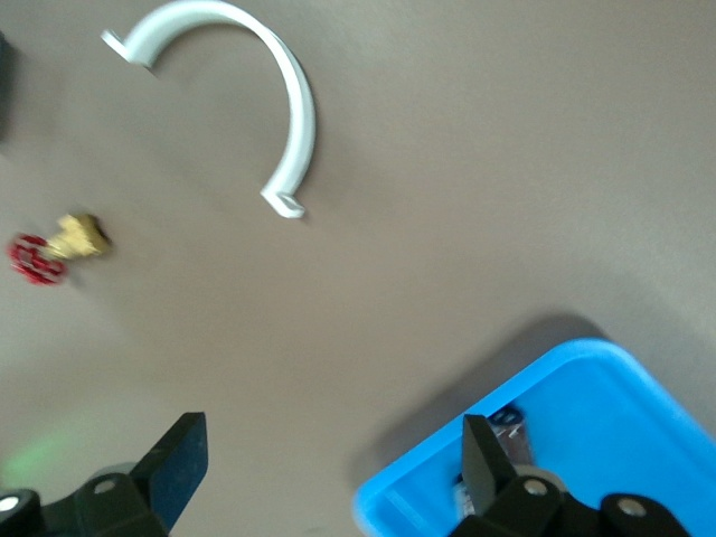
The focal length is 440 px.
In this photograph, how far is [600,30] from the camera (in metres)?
0.275

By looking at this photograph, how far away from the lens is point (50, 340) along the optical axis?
1.488ft

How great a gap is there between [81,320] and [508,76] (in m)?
0.449

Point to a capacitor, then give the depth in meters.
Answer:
[508, 432], 0.328 meters

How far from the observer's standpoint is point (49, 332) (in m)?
0.451

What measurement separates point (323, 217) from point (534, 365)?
19.3 cm

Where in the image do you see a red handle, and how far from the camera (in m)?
(31, 258), 0.393 m

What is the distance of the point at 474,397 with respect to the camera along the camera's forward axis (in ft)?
1.176

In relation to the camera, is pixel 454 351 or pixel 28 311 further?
pixel 28 311

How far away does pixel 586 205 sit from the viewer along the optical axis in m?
0.303

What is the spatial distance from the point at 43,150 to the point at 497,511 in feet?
1.549

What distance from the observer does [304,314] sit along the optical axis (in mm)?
376

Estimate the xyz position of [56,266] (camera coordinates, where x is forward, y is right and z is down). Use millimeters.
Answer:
(411, -292, -6)

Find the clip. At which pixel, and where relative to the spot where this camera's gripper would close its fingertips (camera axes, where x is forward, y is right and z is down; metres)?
(300, 110), offset (0.144, -0.033, -0.179)

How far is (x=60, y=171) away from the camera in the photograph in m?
0.397

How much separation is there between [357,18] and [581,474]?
39.5 cm

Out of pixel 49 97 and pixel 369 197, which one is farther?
pixel 49 97

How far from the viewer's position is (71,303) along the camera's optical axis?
1.424 feet

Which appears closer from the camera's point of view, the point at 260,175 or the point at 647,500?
the point at 647,500

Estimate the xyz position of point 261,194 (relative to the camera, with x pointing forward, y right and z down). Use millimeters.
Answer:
(357, -83, -65)
